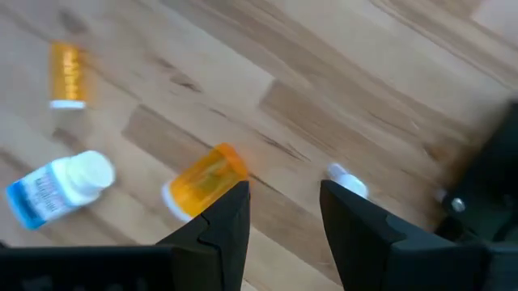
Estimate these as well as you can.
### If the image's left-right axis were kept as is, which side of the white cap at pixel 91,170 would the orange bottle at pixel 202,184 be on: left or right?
right

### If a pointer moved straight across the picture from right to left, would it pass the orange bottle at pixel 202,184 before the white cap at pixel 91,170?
yes

